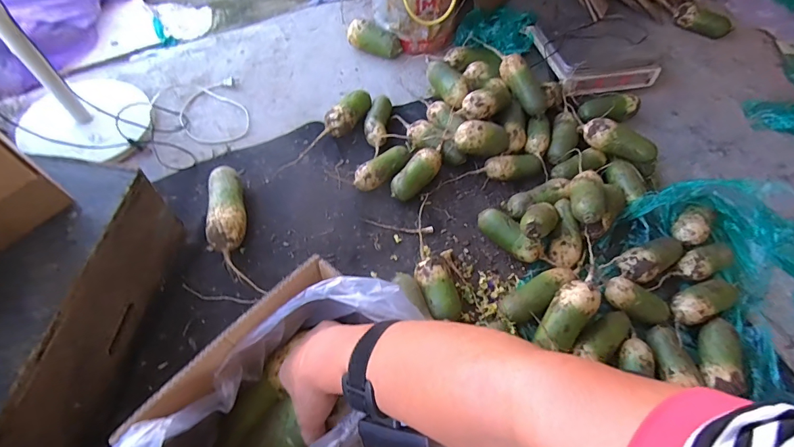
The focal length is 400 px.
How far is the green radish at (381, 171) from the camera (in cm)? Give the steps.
Opposite edges: (353, 184), (410, 152)
Physical size ≈ 16.3 cm
Size in pixels = √((410 - 353)² + (184 - 152)²) = 65 px
Distance = focal length × physical size / size in pixels = 400 × 16.3 / 65 = 100.3 cm
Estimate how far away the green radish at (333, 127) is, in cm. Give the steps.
Opposite edges: (276, 174), (362, 89)
Physical size ≈ 31.3 cm
Size in pixels = √((362 - 276)² + (174 - 89)²) = 121 px
Distance = focal length × physical size / size in pixels = 400 × 31.3 / 121 = 103.5 cm
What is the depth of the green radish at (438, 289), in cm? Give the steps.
Opposite edges: (425, 258), (454, 321)
Physical size ≈ 14.5 cm
Size in pixels = √((454 - 425)² + (321 - 258)²) = 69 px
Distance = focal length × physical size / size in pixels = 400 × 14.5 / 69 = 84.1 cm
